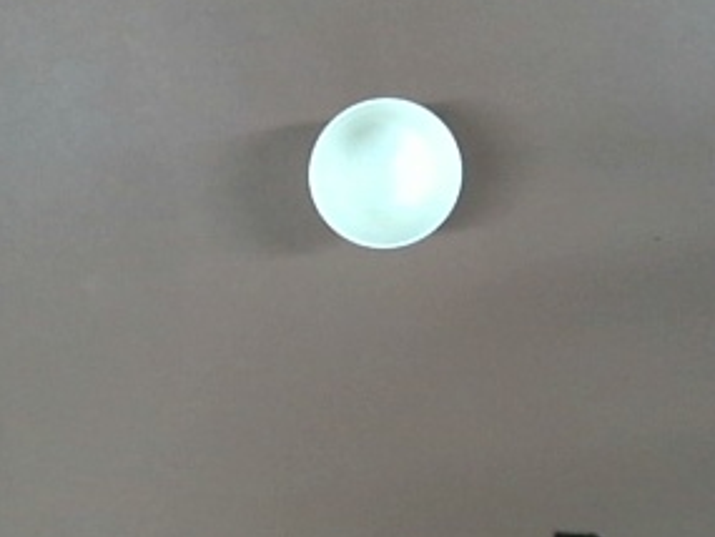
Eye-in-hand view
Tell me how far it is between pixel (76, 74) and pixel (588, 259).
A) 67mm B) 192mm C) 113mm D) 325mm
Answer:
D
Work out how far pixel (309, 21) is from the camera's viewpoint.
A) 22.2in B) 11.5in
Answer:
A
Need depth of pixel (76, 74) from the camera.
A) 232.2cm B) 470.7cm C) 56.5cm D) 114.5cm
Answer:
C
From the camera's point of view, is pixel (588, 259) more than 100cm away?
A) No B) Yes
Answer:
A
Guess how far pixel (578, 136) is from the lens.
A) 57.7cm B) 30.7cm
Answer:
A
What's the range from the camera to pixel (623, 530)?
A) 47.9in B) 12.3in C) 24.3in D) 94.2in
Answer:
C
